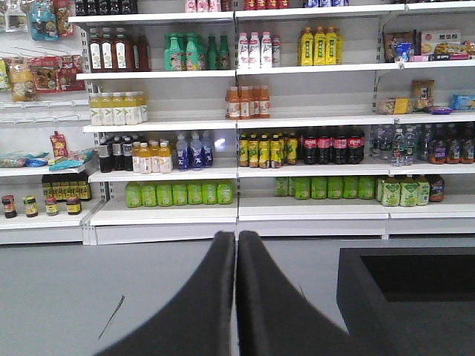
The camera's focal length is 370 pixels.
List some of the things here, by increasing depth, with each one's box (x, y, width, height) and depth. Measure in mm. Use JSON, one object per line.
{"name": "green bottle", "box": [186, 33, 13, 38], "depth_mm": 2037}
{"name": "yellow bottle", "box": [325, 26, 12, 39], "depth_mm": 2050}
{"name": "yellow bottle", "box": [313, 26, 13, 39], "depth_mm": 2059}
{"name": "yellow bottle", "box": [301, 27, 12, 39], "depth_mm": 2060}
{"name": "yellow bottle", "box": [334, 27, 10, 38], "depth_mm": 2091}
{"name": "clear water bottle", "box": [391, 128, 13, 39], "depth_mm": 2166}
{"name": "clear water bottle", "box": [404, 128, 12, 37], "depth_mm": 2170}
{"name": "orange juice bottle", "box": [139, 142, 13, 32], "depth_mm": 2177}
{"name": "orange juice bottle", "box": [229, 87, 11, 32], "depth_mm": 2188}
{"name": "clear water bottle", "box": [190, 131, 13, 39], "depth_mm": 2215}
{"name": "dark soda bottle", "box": [334, 128, 13, 37], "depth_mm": 2219}
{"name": "orange juice bottle", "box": [259, 85, 11, 33], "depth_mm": 2220}
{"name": "dark soda bottle", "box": [317, 128, 14, 37], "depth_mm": 2222}
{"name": "green bottle", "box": [207, 36, 11, 34], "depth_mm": 2225}
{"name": "green bottle", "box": [218, 35, 12, 35], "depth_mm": 2248}
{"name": "dark soda bottle", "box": [303, 130, 15, 35], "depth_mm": 2251}
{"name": "clear water bottle", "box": [202, 131, 11, 36], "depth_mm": 2274}
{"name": "red snack bag", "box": [58, 55, 27, 37], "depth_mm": 2308}
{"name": "red snack bag", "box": [30, 56, 29, 37], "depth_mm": 2309}
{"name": "red snack bag", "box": [50, 131, 18, 27], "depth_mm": 2433}

